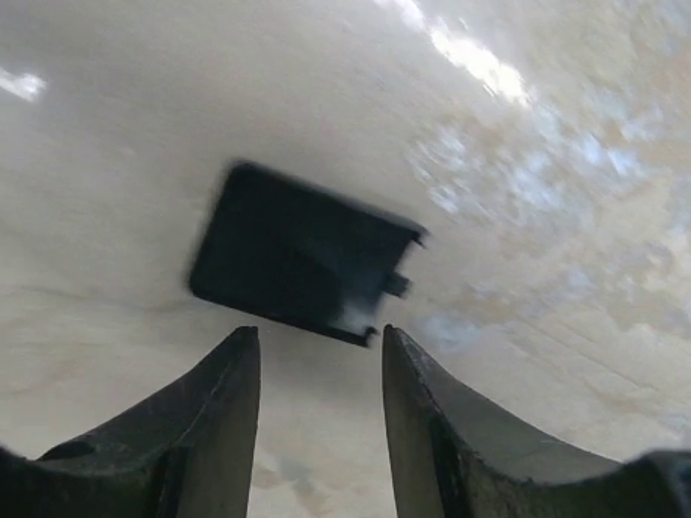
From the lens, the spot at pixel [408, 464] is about 0.102 meters away.
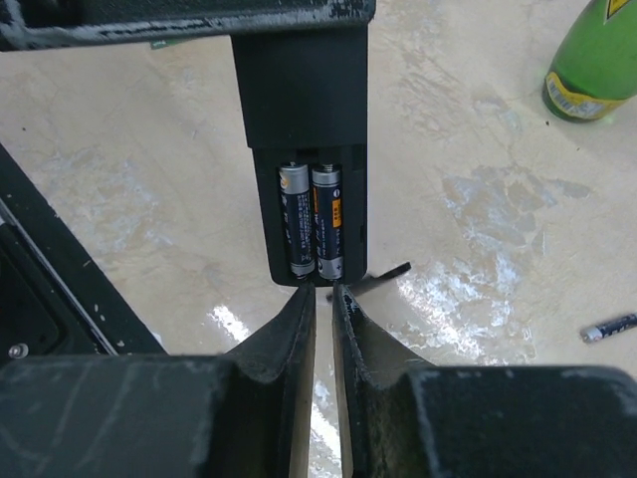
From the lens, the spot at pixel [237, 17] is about 0.093 meters away.
